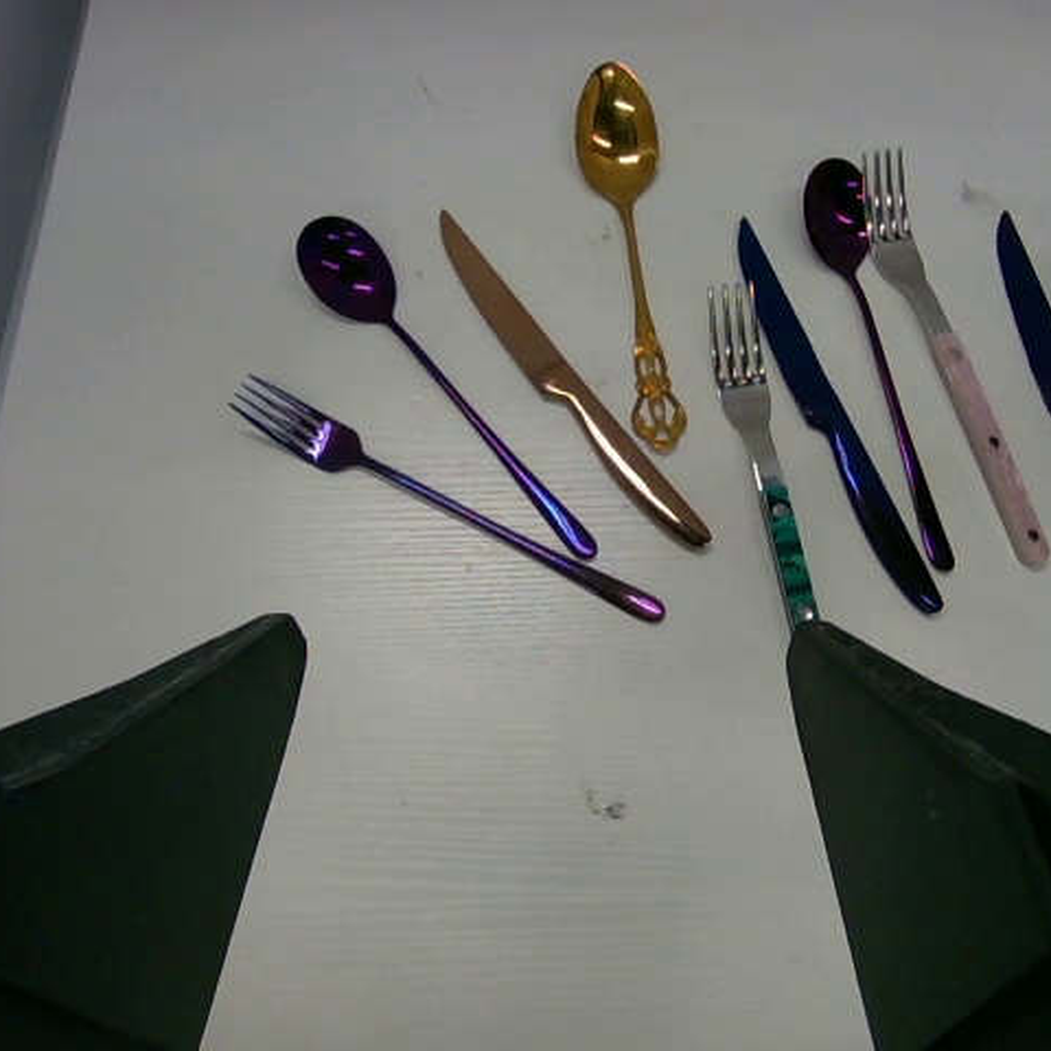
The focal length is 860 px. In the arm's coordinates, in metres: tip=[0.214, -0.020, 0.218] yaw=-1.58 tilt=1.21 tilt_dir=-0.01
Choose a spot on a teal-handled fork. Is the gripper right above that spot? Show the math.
Teal-handled fork: pixel (743, 362)
Going straight down, the gripper lands at: (557, 748)
Error right in the image ≈ 0.085 m
Error up in the image ≈ 0.178 m
Image right, in the arm's axes = (cos(yaw), sin(yaw)) = (cos(-1.58), sin(-1.58)) = (-0.009, -1.000)
Image up, in the arm's axes = (-sin(yaw), cos(yaw)) = (1.000, -0.009)
Move = error right × image right + error up × image up = 0.085 × (-0.009, -1.000) + 0.178 × (1.000, -0.009) = (0.177, -0.087) m
Goal = tip + move = (0.214, -0.020) + (0.177, -0.087) = (0.391, -0.107) m
Distance to move = √(0.177² + (-0.087)²) = 0.197 m
Lined up (within 0.02 m)? 0.197 ≥ 0.02, so no
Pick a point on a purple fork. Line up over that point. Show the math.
Purple fork: pixel (322, 439)
Going straight down, the gripper lands at: (557, 748)
Error right in the image ≈ -0.107 m
Error up in the image ≈ 0.134 m
Image right, in the arm's axes = (cos(yaw), sin(yaw)) = (cos(-1.58), sin(-1.58)) = (-0.009, -1.000)
Image up, in the arm's axes = (-sin(yaw), cos(yaw)) = (1.000, -0.009)
Move = error right × image right + error up × image up = -0.107 × (-0.009, -1.000) + 0.134 × (1.000, -0.009) = (0.135, 0.106) m
Goal = tip + move = (0.214, -0.020) + (0.135, 0.106) = (0.349, 0.086) m
Distance to move = √(0.135² + 0.106²) = 0.172 m
Lined up already (within 0.02 m)? 0.172 ≥ 0.02, so no
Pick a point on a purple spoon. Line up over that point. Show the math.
Purple spoon: pixel (351, 268)
Going straight down, the gripper lands at: (557, 748)
Error right in the image ≈ -0.099 m
Error up in the image ≈ 0.215 m
Image right, in the arm's axes = (cos(yaw), sin(yaw)) = (cos(-1.58), sin(-1.58)) = (-0.009, -1.000)
Image up, in the arm's axes = (-sin(yaw), cos(yaw)) = (1.000, -0.009)
Move = error right × image right + error up × image up = -0.099 × (-0.009, -1.000) + 0.215 × (1.000, -0.009) = (0.216, 0.097) m
Goal = tip + move = (0.214, -0.020) + (0.216, 0.097) = (0.430, 0.077) m
Distance to move = √(0.216² + 0.097²) = 0.237 m
Lined up already (within 0.02 m)? 0.237 ≥ 0.02, so no
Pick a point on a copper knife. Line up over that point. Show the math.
Copper knife: pixel (541, 362)
Going straight down, the gripper lands at: (557, 748)
Error right in the image ≈ -0.010 m
Error up in the image ≈ 0.177 m
Image right, in the arm's axes = (cos(yaw), sin(yaw)) = (cos(-1.58), sin(-1.58)) = (-0.009, -1.000)
Image up, in the arm's axes = (-sin(yaw), cos(yaw)) = (1.000, -0.009)
Move = error right × image right + error up × image up = -0.010 × (-0.009, -1.000) + 0.177 × (1.000, -0.009) = (0.177, 0.008) m
Goal = tip + move = (0.214, -0.020) + (0.177, 0.008) = (0.391, -0.012) m
Distance to move = √(0.177² + 0.008²) = 0.177 m
Lined up already (within 0.02 m)? 0.177 ≥ 0.02, so no
